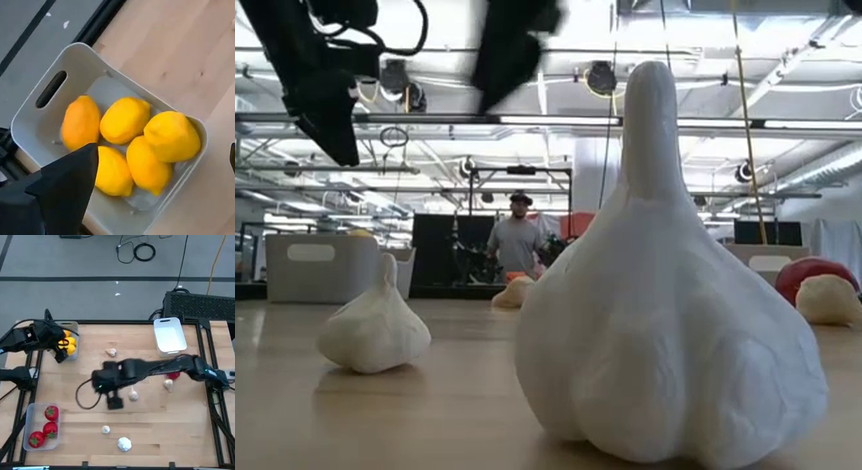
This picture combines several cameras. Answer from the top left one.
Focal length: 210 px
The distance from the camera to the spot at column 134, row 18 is 13 inches.
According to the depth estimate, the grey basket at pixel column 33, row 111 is 11 inches from the camera.
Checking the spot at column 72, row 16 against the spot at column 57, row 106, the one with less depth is the spot at column 57, row 106.
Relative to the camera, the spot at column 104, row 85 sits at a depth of 12 inches.
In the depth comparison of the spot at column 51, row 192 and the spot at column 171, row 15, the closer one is the spot at column 51, row 192.
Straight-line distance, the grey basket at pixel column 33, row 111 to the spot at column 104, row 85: 4 inches.
